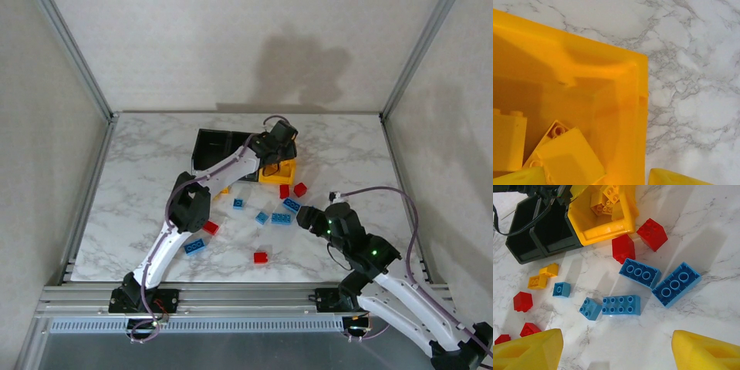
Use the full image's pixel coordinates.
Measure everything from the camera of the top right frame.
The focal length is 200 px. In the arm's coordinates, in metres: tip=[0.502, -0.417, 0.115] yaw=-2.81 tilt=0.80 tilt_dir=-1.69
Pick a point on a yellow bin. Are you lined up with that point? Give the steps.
Yellow bin: pixel (629, 143)
Where the gripper would land if it went straight down: (573, 171)
Gap right in the picture ≈ 0.034 m
Gap up in the picture ≈ 0.019 m
Picture right, in the arm's axes = (cos(yaw), sin(yaw)) = (cos(-2.81), sin(-2.81)) = (-0.946, -0.326)
Picture up, in the arm's axes = (-sin(yaw), cos(yaw)) = (0.326, -0.946)
Move = gap right * picture right + gap up * picture up = 0.034 * (-0.946, -0.326) + 0.019 * (0.326, -0.946) = (-0.026, -0.029) m
Target = tip + move = (0.502, -0.417) + (-0.026, -0.029) = (0.476, -0.446) m
Distance to move = sqrt((-0.026)^2 + (-0.029)^2) = 0.039 m
Lined up (within 0.02 m)? 0.039 >= 0.02, so no
